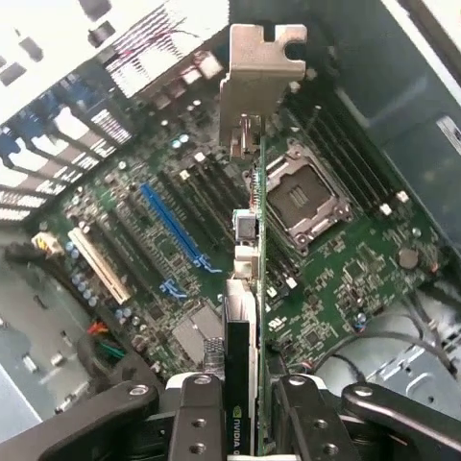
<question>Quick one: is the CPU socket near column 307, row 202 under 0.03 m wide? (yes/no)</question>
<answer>no</answer>
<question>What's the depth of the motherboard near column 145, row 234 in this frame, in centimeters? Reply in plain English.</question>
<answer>From where the picture was taken, the motherboard near column 145, row 234 is about 37.7 cm away.</answer>
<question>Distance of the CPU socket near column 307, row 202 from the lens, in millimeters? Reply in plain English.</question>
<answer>The camera is separated from the CPU socket near column 307, row 202 by 373 mm.</answer>
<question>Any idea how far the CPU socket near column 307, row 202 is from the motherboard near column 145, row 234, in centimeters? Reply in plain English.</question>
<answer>Between the CPU socket near column 307, row 202 and the motherboard near column 145, row 234, the distance is 16.4 cm.</answer>
